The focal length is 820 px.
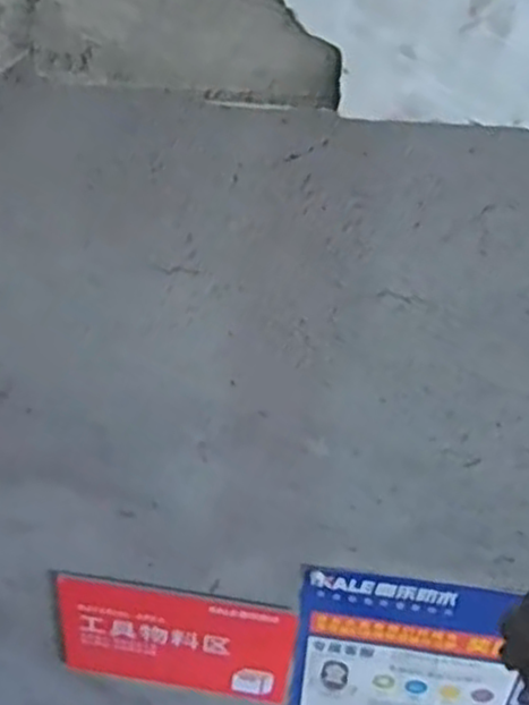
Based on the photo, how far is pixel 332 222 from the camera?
2.271ft

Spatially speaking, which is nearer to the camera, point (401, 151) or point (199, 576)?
point (401, 151)

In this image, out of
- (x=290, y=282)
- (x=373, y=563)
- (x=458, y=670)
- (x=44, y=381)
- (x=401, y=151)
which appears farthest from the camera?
(x=458, y=670)

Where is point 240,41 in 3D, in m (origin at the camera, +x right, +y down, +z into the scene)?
(-0.014, -0.185, 0.489)

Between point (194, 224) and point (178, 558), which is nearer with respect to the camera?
point (194, 224)

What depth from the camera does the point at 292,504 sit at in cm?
88.9

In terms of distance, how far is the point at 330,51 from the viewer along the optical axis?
48.3 cm

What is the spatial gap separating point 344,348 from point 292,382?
64 millimetres

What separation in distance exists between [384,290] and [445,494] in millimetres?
246

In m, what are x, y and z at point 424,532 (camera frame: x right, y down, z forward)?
(0.169, 0.191, 0.875)

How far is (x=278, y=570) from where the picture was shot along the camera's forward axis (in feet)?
3.148

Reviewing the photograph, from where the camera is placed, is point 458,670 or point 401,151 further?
point 458,670

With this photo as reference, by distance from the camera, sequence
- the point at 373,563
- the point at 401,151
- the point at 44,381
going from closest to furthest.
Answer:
the point at 401,151 → the point at 44,381 → the point at 373,563

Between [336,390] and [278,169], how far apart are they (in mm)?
232

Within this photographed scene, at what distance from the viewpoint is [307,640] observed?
1015mm

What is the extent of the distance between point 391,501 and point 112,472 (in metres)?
0.305

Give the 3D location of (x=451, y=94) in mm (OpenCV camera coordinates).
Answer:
(108, -149, 485)

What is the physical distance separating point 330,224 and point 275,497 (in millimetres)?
327

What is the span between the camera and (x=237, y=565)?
95.6cm

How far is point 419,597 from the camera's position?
952 millimetres

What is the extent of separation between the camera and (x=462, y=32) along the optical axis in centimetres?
46.6

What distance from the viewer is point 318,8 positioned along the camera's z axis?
468mm

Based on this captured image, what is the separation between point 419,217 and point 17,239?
352 mm
